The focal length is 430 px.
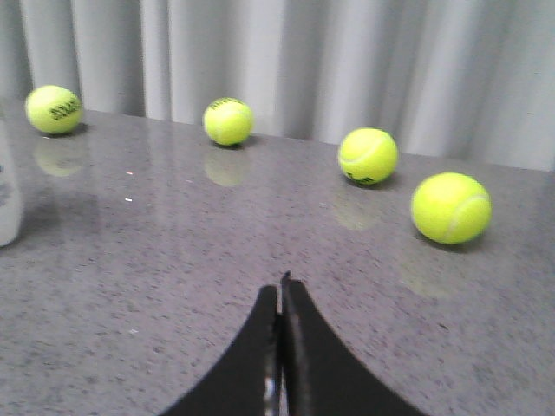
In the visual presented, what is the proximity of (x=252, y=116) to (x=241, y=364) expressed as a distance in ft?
1.81

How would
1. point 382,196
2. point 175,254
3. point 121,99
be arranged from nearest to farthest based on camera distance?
1. point 175,254
2. point 382,196
3. point 121,99

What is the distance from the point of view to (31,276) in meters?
0.33

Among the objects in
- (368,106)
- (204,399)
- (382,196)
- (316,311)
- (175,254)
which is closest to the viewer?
(204,399)

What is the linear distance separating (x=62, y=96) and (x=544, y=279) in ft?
1.96

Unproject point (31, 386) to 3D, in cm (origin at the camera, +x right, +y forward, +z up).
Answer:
(-13.9, 24.7, -10.8)

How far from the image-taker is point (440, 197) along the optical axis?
37.7 cm

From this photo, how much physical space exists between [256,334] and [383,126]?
59.5 cm

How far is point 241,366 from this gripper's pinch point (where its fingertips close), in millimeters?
42

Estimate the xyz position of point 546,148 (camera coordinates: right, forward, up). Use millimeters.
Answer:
(362, 574, 66)

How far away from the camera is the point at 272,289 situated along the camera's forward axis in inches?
4.19

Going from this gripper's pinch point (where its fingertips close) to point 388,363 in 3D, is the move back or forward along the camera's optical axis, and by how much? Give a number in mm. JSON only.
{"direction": "forward", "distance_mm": 158}

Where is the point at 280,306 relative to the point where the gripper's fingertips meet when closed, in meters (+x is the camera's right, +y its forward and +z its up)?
(-0.001, 0.058, -0.012)

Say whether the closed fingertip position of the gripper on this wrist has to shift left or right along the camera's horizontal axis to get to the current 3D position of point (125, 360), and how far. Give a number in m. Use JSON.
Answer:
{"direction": "left", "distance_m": 0.095}

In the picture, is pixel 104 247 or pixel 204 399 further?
pixel 104 247

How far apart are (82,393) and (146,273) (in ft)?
0.37

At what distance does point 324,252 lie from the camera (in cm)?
38.2

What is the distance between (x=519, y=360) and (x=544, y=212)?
0.25 metres

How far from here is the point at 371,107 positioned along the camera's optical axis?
0.62 metres

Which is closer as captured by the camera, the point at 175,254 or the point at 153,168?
the point at 175,254

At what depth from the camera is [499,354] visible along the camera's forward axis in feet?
0.94

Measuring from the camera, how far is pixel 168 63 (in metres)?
0.66

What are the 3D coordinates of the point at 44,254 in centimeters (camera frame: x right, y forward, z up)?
(-19.2, 36.0, -4.7)

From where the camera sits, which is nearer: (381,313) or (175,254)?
(381,313)

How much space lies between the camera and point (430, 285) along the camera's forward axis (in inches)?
13.73

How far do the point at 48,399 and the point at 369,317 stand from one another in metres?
0.21

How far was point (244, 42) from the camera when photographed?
24.51 inches
